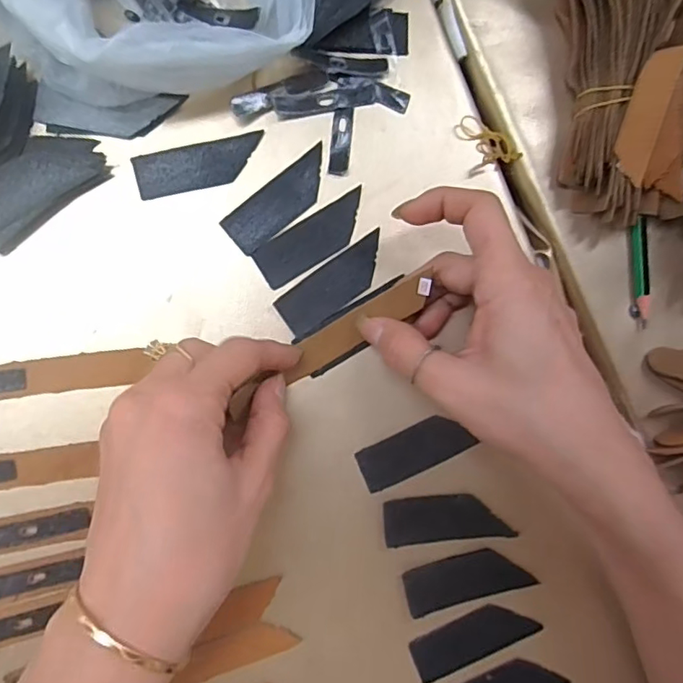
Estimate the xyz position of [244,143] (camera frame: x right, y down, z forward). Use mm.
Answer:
(-50, -101, 276)

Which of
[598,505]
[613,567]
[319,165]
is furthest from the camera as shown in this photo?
[319,165]

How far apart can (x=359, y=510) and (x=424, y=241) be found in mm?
140

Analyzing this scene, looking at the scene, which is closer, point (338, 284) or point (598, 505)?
point (598, 505)

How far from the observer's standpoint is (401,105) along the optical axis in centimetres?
28.6

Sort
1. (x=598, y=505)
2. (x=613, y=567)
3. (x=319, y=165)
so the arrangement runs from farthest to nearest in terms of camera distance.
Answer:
(x=319, y=165)
(x=613, y=567)
(x=598, y=505)

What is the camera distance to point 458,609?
0.29m

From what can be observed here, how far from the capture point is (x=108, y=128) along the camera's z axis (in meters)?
0.27

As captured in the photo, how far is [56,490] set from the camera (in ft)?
0.89

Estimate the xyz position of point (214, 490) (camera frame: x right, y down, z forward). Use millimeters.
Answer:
(-46, 54, 207)

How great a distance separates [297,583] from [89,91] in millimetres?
256

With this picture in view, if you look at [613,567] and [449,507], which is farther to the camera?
[449,507]

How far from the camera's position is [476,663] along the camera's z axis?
29.5 centimetres

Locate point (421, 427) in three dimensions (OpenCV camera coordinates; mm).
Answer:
(41, 43, 287)

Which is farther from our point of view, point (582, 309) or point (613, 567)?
point (582, 309)

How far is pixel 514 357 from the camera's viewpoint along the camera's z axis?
0.22 meters

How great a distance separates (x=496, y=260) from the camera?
0.739 ft

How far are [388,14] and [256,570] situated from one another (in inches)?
11.38

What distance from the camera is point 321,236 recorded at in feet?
0.93

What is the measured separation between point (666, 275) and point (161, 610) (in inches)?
11.46

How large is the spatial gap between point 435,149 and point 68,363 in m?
0.21

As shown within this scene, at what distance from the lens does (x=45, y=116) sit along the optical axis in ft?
0.86

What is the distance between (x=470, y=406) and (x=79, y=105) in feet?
0.77
